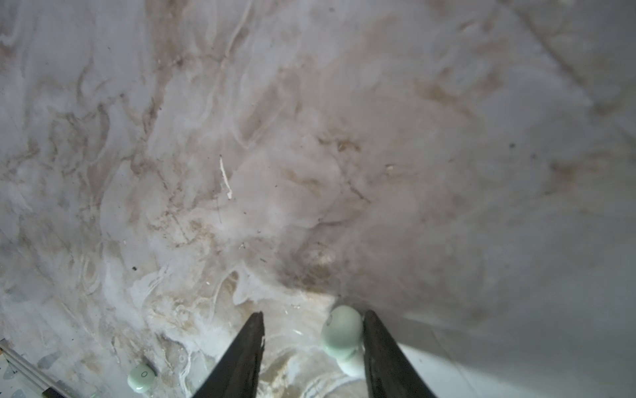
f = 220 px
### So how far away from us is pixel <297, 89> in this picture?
Around 8.2 cm

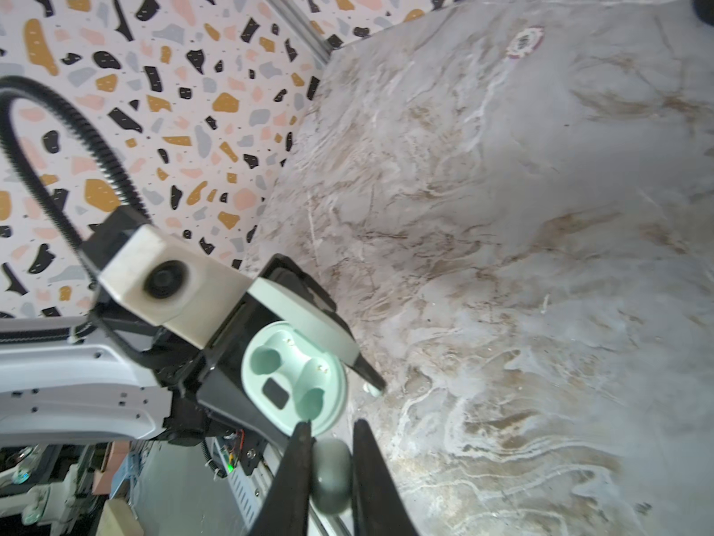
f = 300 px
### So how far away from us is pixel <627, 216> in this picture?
Around 28.1 cm

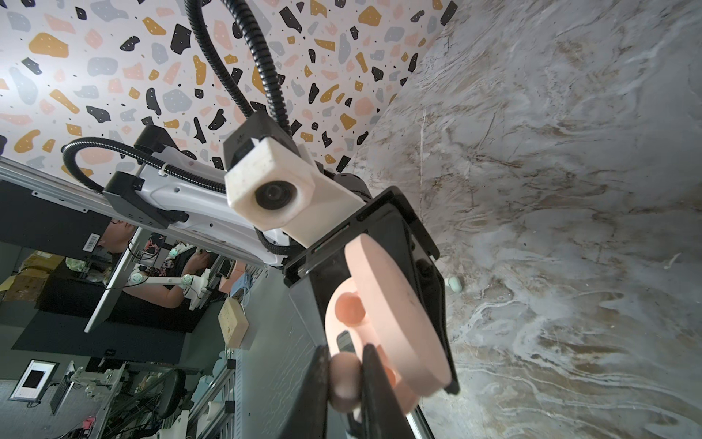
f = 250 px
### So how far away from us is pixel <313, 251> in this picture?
Around 17.1 cm

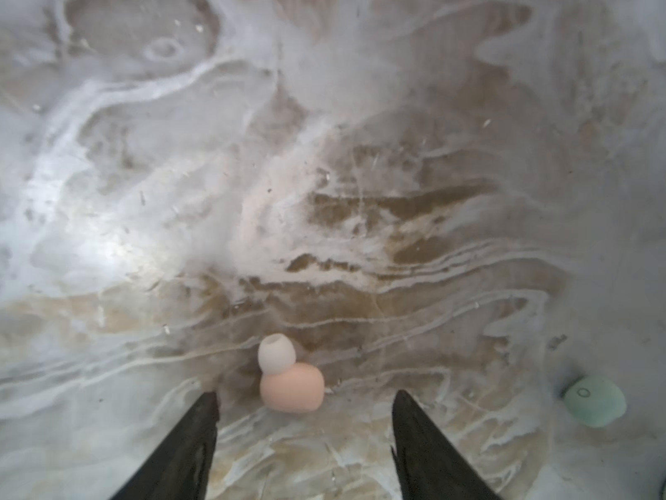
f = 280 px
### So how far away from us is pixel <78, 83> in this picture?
Around 6.4 cm

